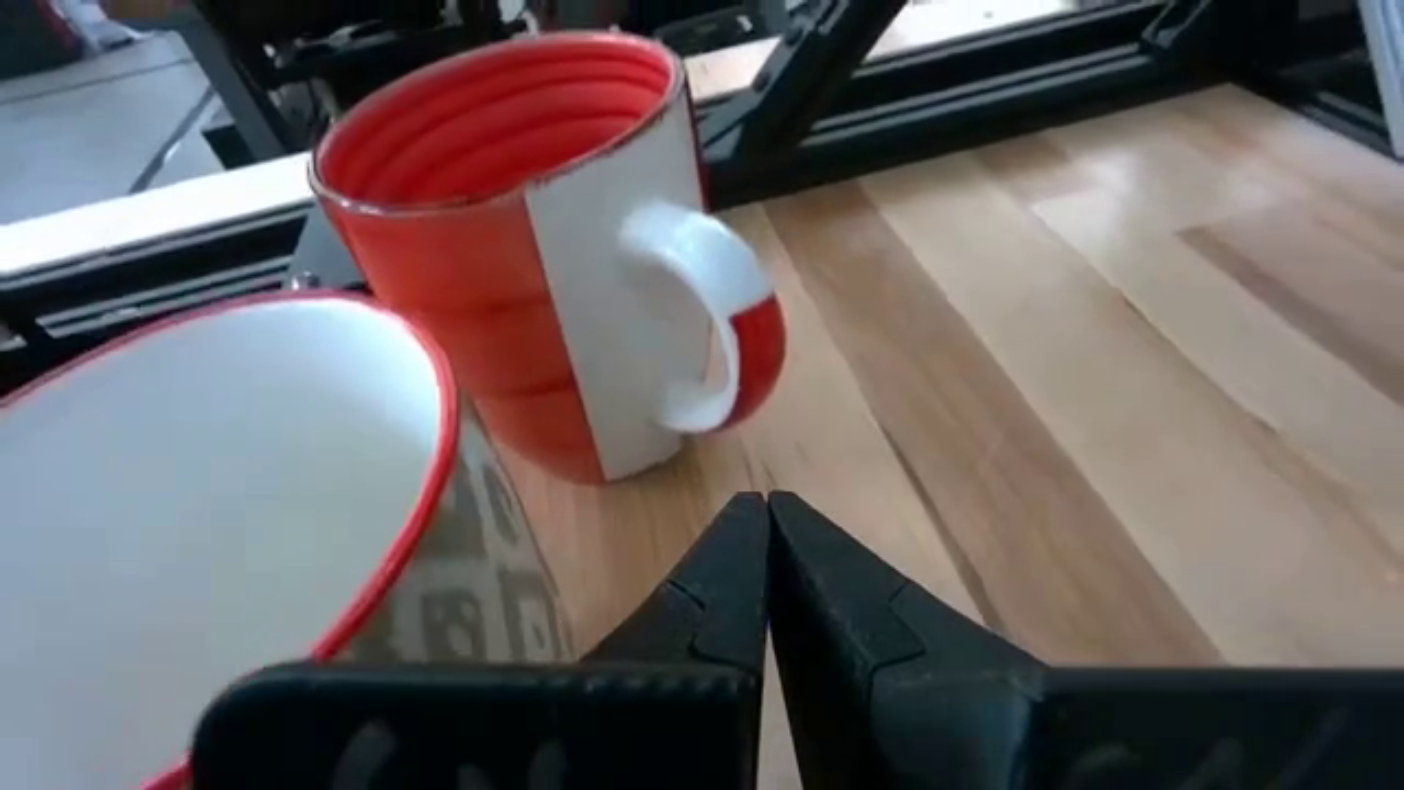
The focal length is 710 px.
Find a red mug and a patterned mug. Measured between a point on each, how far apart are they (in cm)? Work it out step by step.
Red mug: pixel (527, 242), depth ≈ 13.9 cm
Patterned mug: pixel (198, 505), depth ≈ 11.5 cm
Gap in the image plane ≈ 6.8 cm
Depth gap = 13.9 − 11.5 = 2.4 cm
Straight-line distance = √(gap in the image plane² + depth gap²) = √(6.8² + 2.4²) = 7.2 cm
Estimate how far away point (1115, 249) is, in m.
0.254
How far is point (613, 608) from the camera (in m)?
0.185
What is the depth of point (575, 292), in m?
0.149
